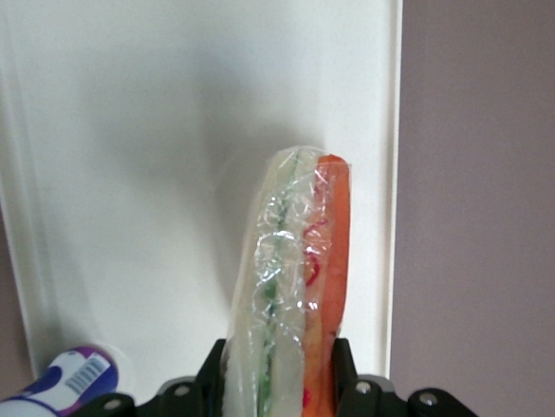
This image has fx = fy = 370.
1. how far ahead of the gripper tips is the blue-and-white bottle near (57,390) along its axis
That'd be 7.0 cm.
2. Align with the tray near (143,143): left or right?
Left.
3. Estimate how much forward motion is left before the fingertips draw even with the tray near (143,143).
Looks like 10.8 cm.
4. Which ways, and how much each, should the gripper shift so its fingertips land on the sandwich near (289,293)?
To get to the sandwich near (289,293): 0.3 cm to the right, 3.0 cm up and 1.0 cm back.
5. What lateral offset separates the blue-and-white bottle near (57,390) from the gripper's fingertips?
15.2 cm to the left to line up with the blue-and-white bottle near (57,390).
